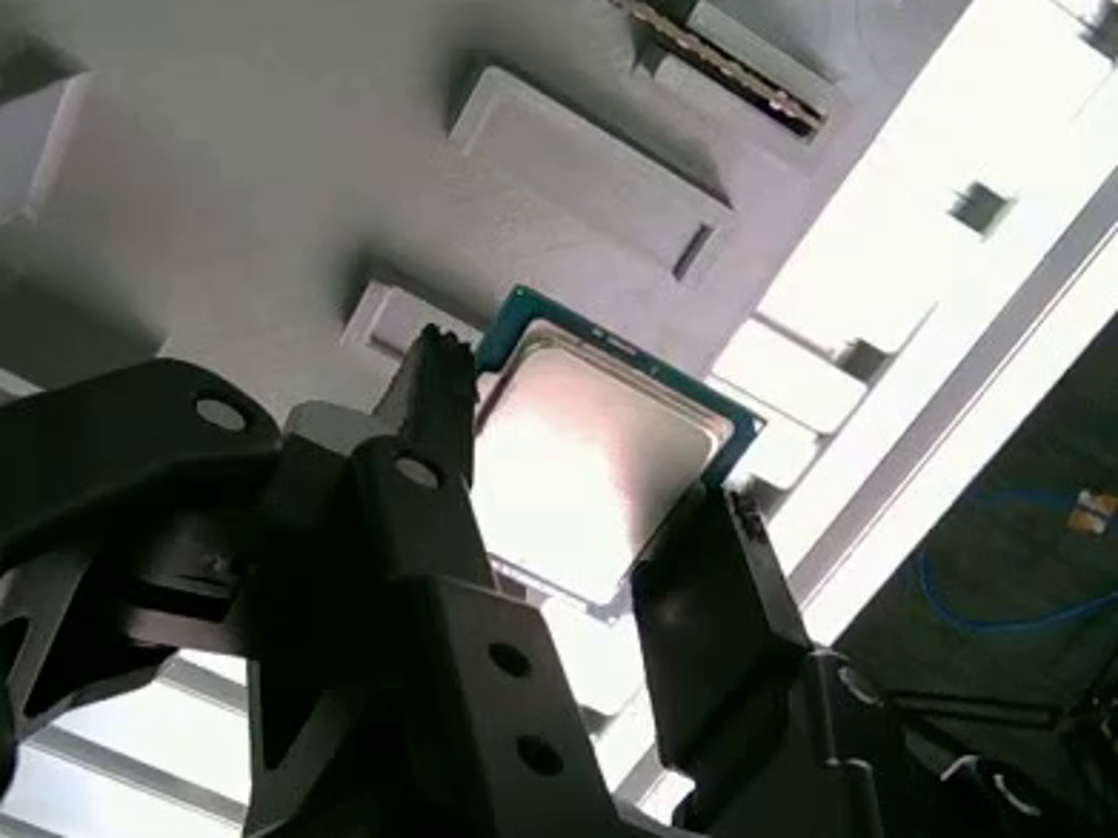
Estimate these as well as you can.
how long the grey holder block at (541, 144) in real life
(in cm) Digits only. 5.7
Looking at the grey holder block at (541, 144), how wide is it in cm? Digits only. 1.7
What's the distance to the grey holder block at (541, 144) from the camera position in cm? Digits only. 21.8
